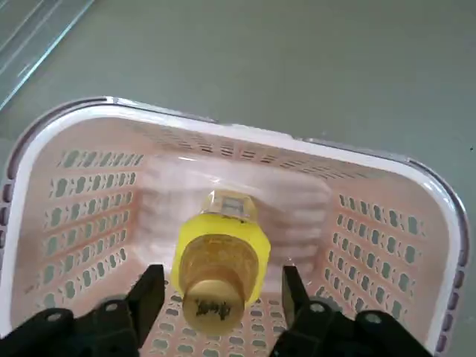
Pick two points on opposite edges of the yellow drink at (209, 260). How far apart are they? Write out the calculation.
Real size ~ 5.8 cm
Edges: (175, 253), (265, 273)
Apparent size = sqrt((265 - 175)**2 + (273 - 253)**2) = 92 px
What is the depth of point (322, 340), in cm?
8.1
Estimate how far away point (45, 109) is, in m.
0.340
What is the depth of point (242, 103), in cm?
34.4
